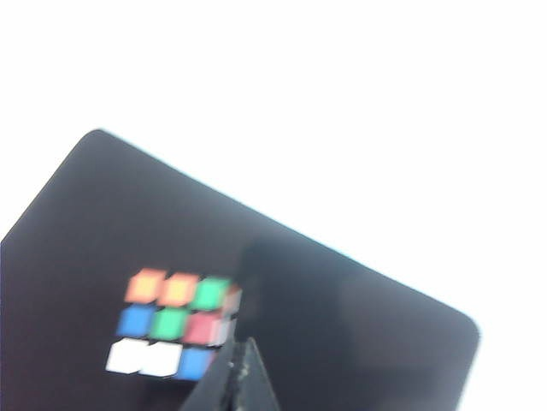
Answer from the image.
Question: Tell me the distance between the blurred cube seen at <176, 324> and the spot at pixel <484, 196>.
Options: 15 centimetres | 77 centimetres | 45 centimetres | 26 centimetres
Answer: 26 centimetres

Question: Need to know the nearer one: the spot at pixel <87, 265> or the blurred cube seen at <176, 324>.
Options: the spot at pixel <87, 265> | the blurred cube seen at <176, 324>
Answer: the blurred cube seen at <176, 324>

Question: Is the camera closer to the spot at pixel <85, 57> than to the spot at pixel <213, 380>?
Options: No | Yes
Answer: No

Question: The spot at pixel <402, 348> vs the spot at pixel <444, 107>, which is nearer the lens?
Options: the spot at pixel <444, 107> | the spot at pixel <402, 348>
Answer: the spot at pixel <402, 348>

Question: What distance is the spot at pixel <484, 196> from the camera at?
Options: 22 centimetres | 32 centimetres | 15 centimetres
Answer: 32 centimetres

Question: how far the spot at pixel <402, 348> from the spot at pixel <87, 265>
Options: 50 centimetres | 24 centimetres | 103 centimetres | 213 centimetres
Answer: 24 centimetres

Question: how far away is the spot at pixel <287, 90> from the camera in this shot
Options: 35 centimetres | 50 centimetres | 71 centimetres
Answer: 35 centimetres

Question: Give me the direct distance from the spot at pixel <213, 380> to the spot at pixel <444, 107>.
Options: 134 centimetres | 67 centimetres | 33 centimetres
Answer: 33 centimetres

